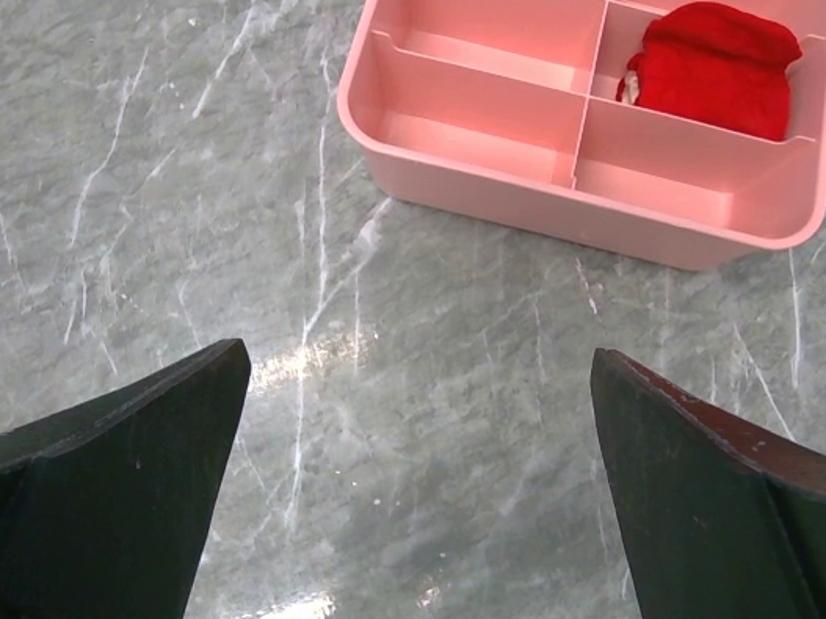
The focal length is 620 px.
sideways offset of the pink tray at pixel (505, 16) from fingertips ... 4cm right
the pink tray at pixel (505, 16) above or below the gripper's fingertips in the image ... above
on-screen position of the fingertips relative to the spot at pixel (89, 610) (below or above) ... above
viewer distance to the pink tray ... 35cm
